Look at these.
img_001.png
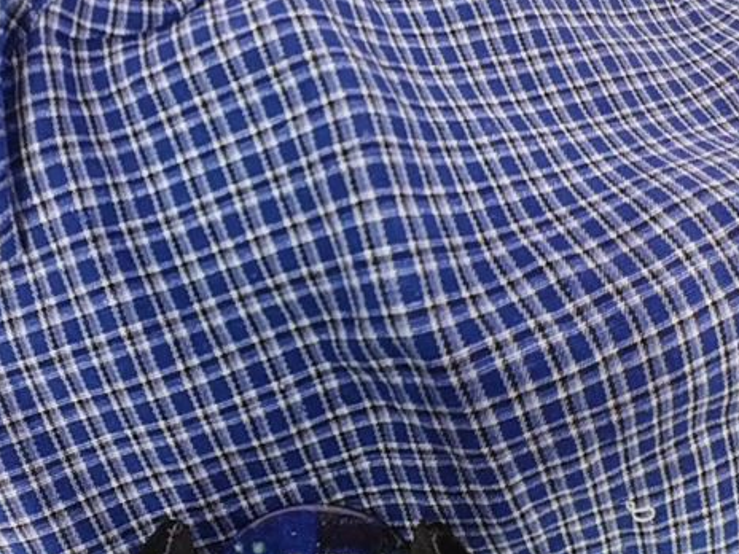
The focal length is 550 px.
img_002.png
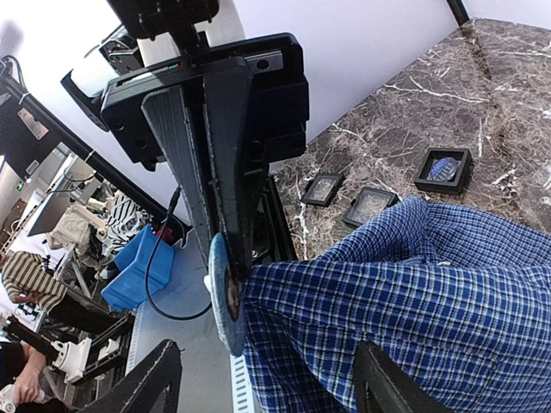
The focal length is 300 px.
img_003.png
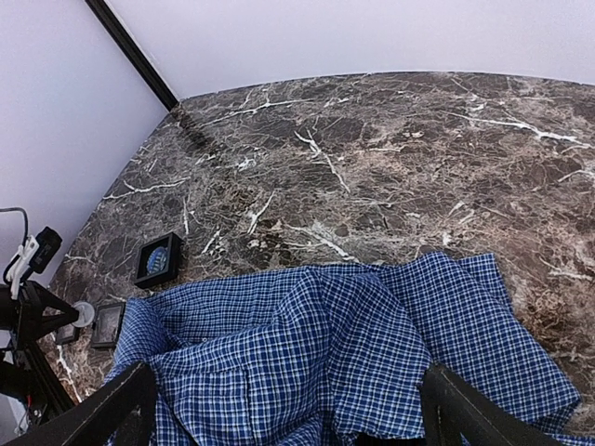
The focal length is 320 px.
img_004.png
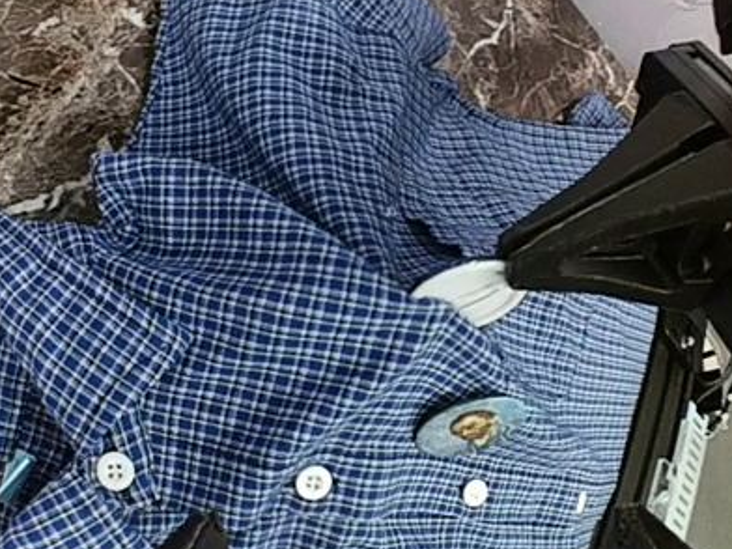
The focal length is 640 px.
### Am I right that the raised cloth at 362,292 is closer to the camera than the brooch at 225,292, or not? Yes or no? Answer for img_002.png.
No.

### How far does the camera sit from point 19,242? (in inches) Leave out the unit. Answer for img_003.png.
20.8

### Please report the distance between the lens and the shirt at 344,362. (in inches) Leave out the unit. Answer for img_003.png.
8.4

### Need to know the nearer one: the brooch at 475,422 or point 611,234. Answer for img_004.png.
point 611,234

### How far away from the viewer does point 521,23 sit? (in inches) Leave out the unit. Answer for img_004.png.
19.3

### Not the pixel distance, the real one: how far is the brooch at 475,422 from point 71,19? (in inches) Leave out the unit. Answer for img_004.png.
9.9

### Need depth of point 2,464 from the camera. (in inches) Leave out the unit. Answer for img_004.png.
7.8

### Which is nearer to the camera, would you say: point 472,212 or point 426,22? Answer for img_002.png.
point 472,212

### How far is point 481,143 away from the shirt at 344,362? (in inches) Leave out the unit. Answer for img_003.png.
12.2

